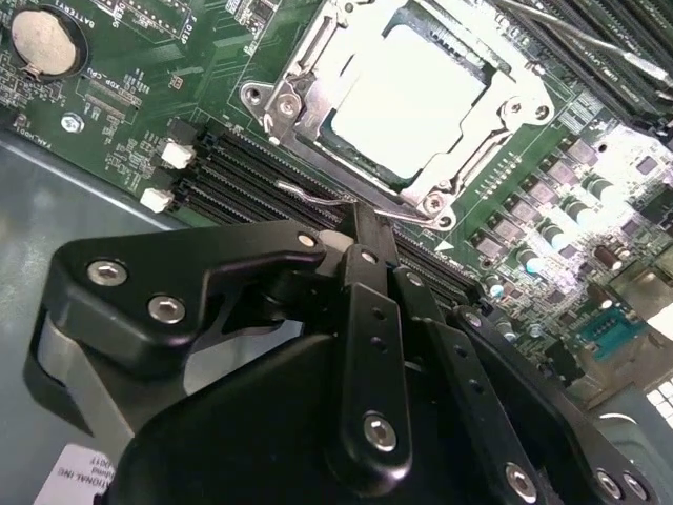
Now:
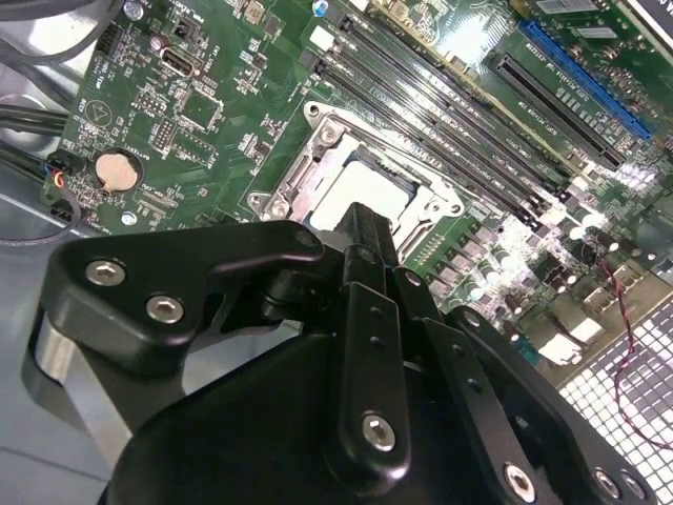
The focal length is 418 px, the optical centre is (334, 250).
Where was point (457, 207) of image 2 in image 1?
[545, 111]
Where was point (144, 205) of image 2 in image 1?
[93, 103]
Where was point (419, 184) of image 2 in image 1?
[494, 69]
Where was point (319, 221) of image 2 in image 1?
[345, 124]
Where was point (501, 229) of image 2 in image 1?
[603, 147]
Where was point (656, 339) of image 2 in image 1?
out of view
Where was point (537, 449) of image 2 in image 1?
on the gripper
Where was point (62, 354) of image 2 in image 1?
on the gripper
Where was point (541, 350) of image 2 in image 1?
[649, 319]
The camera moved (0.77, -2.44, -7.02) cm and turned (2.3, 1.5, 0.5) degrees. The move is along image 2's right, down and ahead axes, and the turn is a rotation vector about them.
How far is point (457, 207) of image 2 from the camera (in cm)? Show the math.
In image 1: (545, 111)
Lens distortion: small
Corrected for the turn = (545, 111) rotated by (-2.3, -1.5, -0.5) degrees = (528, 129)
Parallax in y = 129 - 207 = -78 px
Pixels from centre = 129 - 250 = -121 px
Depth = (focal length × move down - pixels from centre × move ahead) / parallax = (418 × (-2.44) - (-121) × (-7.02)) / (-78) = (-1019.92 - 849.42) / (-78) = -1869.34 / (-78) = 24.0 cm
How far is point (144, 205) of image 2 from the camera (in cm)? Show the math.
In image 1: (93, 103)
Lens distortion: small
Corrected for the turn = (93, 103) rotated by (-2.3, -1.5, -0.5) degrees = (80, 122)
Parallax in y = 122 - 205 = -83 px
Pixels from centre = 122 - 250 = -128 px
Depth = (focal length × move down - pixels from centre × move ahead) / parallax = (418 × (-2.44) - (-128) × (-7.02)) / (-83) = (-1019.92 - 898.56) / (-83) = -1918.48 / (-83) = 23.1 cm
